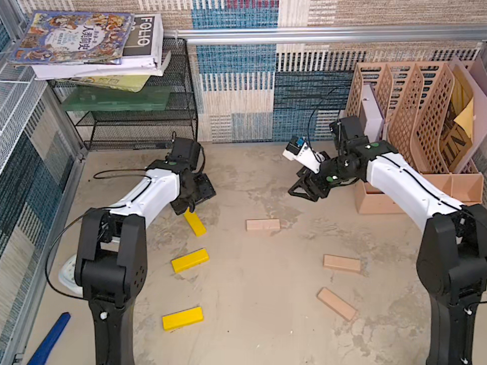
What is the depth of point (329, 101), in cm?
116.2
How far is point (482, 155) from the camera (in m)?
1.07
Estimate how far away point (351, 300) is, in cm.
90.6
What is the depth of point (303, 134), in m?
1.25
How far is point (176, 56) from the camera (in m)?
0.97
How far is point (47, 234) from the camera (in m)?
1.09
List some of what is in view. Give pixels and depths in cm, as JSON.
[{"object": "black wire shelf rack", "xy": [104, 112], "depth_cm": 116.2}, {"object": "black folio book", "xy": [144, 55], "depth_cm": 81.5}, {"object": "colourful picture book", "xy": [55, 37], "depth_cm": 82.8}, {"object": "yellow black paper in organizer", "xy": [456, 136], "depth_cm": 100.8}, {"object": "green folder on shelf", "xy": [76, 98], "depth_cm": 101.4}]
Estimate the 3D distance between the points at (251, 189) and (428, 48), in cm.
61.5
